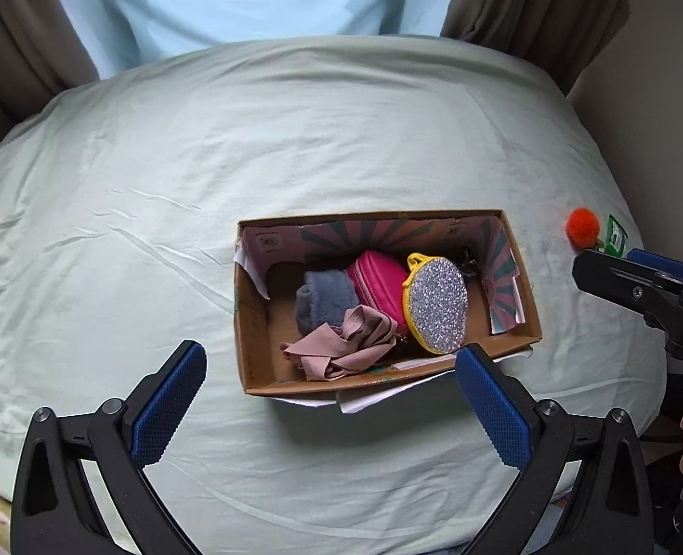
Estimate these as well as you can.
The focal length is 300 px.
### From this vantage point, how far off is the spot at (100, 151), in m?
0.419m.

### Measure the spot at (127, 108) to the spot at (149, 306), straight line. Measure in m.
0.489m.

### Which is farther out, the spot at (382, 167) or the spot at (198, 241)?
The spot at (382, 167).

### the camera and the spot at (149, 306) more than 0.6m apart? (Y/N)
N.

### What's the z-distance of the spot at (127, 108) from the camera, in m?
0.457m.

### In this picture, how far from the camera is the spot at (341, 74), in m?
0.493m.

